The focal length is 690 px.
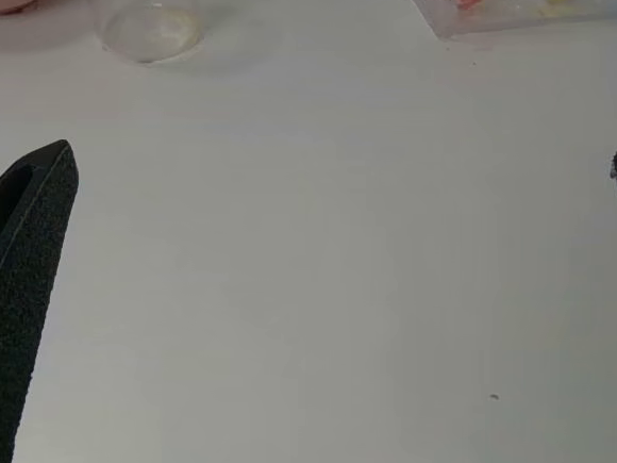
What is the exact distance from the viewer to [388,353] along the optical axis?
0.338 meters

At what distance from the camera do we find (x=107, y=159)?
1.333ft

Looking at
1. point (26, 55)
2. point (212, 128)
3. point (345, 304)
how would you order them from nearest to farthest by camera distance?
point (345, 304)
point (212, 128)
point (26, 55)

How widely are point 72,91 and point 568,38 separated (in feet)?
1.159

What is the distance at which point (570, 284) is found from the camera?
36.6 centimetres

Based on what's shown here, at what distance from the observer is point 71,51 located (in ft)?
1.533

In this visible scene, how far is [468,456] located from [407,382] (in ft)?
0.135

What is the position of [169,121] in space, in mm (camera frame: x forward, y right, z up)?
(427, -88, 69)

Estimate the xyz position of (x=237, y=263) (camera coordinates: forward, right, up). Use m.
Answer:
(0.365, -0.038, -0.016)

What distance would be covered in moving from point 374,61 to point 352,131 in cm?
7.3

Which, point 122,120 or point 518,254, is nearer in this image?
point 518,254

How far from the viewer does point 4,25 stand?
1.587 feet

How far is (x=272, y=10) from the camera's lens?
1.647 feet

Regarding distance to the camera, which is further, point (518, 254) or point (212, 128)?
point (212, 128)

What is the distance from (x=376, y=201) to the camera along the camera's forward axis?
395 millimetres

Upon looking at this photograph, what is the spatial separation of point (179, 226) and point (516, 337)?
185 millimetres

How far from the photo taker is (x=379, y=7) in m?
0.510

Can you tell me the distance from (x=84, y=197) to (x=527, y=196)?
256mm

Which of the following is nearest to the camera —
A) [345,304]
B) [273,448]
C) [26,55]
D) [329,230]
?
[273,448]

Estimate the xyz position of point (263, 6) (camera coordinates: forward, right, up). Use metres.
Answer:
(0.505, -0.034, 0.169)

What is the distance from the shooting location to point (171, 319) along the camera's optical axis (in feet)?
1.124

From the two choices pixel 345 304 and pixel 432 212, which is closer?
pixel 345 304

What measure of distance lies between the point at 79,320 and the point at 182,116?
15.2 cm
